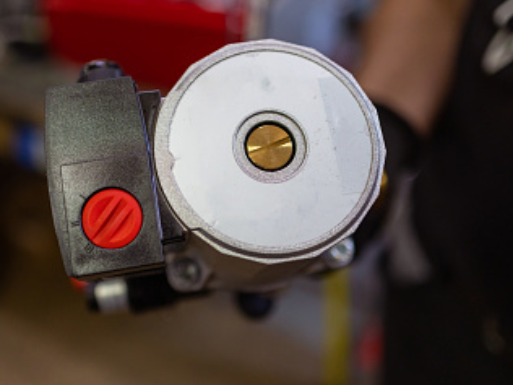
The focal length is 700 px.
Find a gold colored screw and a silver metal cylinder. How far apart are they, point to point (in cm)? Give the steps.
Gold colored screw: at (270, 147), depth ~ 28.7 cm
Silver metal cylinder: at (268, 153), depth ~ 28.6 cm
Gap across the image ~ 0.3 cm
Depth gap = 28.7 - 28.6 = 0.1 cm
Straight-line distance = sqrt(gap across the image**2 + depth gap**2) = sqrt(0.3**2 + 0.1**2) = 0.3 cm
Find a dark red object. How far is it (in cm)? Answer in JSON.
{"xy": [142, 26], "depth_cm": 74.5}
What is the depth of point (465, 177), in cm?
46.0
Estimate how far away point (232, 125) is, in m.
0.289
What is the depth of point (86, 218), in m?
0.285
